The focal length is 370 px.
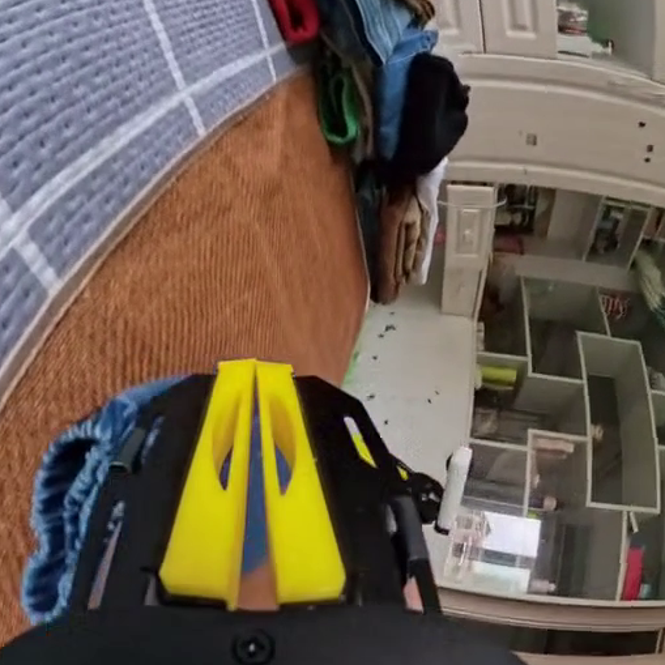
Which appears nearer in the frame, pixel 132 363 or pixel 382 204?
pixel 132 363

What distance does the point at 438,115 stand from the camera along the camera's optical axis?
786 mm

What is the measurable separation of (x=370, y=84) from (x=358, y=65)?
0.064 metres

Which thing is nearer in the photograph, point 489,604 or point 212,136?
point 212,136

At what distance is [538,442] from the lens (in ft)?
7.103

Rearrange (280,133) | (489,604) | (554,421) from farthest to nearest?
(554,421) → (489,604) → (280,133)

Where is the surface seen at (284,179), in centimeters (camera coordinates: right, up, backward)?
(-7.6, 26.7, -61.1)

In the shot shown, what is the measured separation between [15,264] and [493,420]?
2822 mm

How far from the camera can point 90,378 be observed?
25.9 centimetres

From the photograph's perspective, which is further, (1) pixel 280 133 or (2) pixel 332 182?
(2) pixel 332 182

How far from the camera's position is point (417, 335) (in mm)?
2731

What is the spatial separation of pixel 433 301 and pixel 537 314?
1187 mm

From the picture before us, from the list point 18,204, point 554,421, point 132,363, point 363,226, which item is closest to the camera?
point 18,204

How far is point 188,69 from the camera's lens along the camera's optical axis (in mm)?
346

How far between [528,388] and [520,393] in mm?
78

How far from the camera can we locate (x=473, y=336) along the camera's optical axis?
2.679 m

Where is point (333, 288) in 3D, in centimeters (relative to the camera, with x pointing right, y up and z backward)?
(0.6, 11.5, -95.6)

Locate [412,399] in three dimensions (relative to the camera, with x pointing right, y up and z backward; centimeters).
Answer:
(54.1, -43.3, -242.9)

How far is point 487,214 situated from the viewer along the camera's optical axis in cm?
193.6

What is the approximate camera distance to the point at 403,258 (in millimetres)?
1205

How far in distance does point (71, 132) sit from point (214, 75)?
255mm

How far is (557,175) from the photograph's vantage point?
67.89 inches

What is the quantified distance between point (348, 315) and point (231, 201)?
68.7 cm
